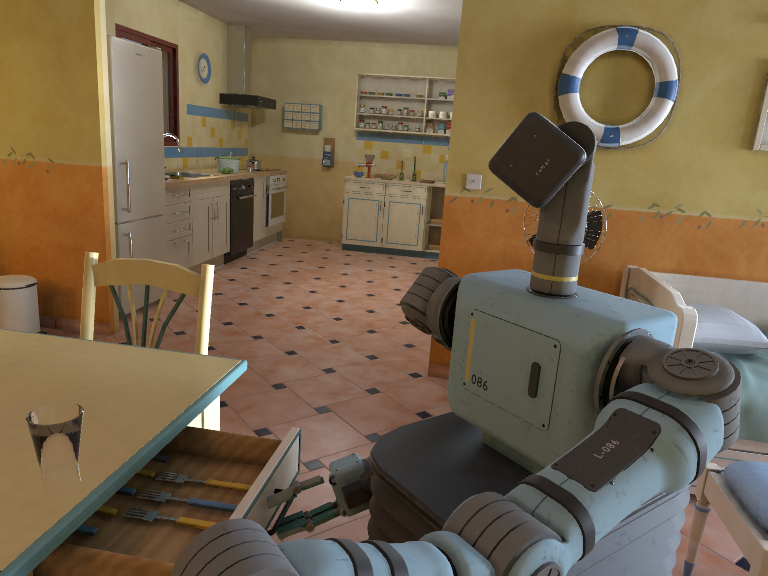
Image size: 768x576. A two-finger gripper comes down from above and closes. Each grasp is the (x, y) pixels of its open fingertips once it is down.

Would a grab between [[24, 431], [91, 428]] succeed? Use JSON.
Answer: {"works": true}

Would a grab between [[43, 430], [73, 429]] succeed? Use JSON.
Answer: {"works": false, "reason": "too_narrow"}

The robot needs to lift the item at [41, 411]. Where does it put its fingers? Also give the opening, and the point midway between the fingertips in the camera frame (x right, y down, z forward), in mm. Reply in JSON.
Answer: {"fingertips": [[19, 438], [92, 426]], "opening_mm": 90, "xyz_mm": [-467, 207, 824]}

